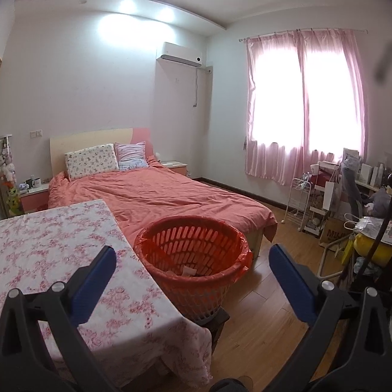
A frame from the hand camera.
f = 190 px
Input: Tell me the distance from the viewpoint to the salmon-red cover near 170,193.
[1] 152 cm
[2] 95 cm
Output: 1
Input: the camera and the point at 251,221 more than 200 cm apart?
[1] Yes
[2] No
Output: 2
Input: Determine whether the wooden floor near 257,314 is located at a distance greater than 40 cm from the camera.
[1] No
[2] Yes
Output: 2
Input: Tell me which of the point at 253,55 and the point at 82,182 sits nearer to the lens.
[1] the point at 253,55
[2] the point at 82,182
Output: 2
Input: I'm trying to figure out if the point at 312,262 or the point at 163,108 is closer to the camera. Which?
[1] the point at 163,108
[2] the point at 312,262
Output: 2
